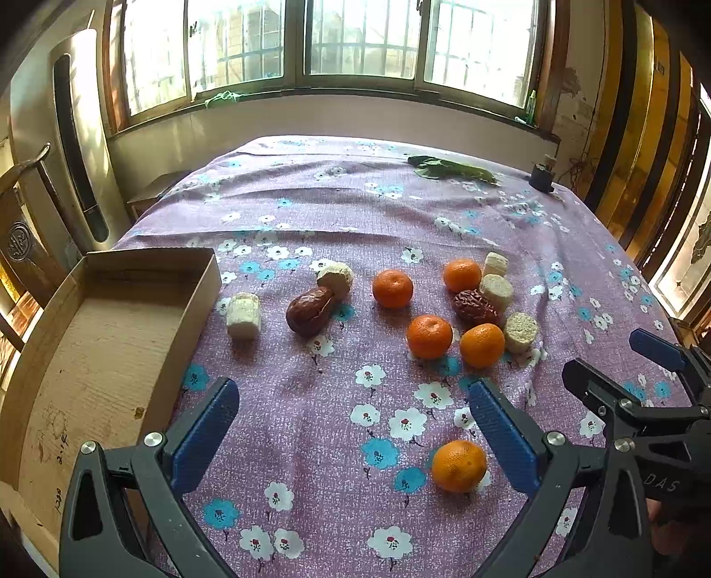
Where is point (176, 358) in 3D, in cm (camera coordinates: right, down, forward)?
(-12.1, 4.0, 15.4)

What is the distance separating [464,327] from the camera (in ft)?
0.724

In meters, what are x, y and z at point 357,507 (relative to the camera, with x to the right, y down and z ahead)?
(0.001, 0.121, 0.126)

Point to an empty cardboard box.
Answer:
[111, 337]

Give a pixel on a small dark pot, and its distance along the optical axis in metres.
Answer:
(542,177), 0.490 metres

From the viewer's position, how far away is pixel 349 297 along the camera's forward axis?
24.1 centimetres

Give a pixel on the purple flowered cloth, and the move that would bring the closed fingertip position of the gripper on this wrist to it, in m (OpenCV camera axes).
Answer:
(356, 213), offset (0.002, -0.148, 0.214)

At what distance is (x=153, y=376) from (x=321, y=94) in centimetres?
130.4

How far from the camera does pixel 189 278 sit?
0.748 ft

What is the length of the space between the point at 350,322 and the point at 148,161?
6.195 ft

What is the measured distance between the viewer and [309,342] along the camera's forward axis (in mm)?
204

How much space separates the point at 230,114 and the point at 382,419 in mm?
1511

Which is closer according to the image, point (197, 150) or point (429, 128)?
point (429, 128)

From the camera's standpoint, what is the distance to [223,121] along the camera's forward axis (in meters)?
1.083

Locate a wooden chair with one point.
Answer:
[26, 231]

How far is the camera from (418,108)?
100.2 cm

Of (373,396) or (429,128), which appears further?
(429,128)

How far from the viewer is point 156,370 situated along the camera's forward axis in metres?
0.169

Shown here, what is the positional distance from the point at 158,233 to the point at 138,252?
0.107 metres

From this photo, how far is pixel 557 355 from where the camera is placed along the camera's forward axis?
20.1 centimetres
